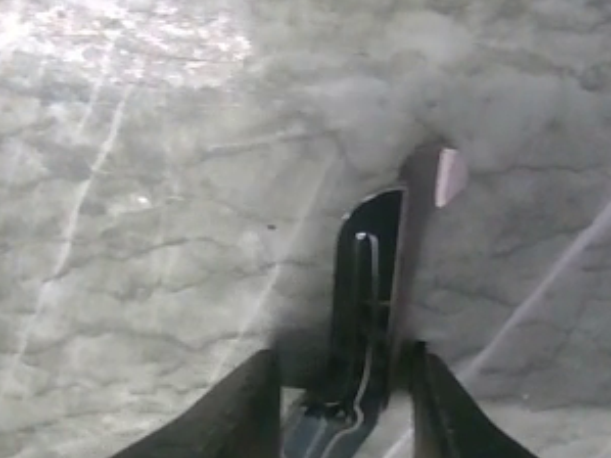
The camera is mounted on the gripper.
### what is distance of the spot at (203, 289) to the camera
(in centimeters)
roughly 14.5 cm

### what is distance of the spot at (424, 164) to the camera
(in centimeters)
roughly 12.6 cm

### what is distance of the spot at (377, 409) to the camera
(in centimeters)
roughly 14.9 cm

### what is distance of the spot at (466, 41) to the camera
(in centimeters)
roughly 11.6 cm

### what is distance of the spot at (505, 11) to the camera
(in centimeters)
roughly 11.3 cm

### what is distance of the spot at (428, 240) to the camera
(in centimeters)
roughly 13.3 cm

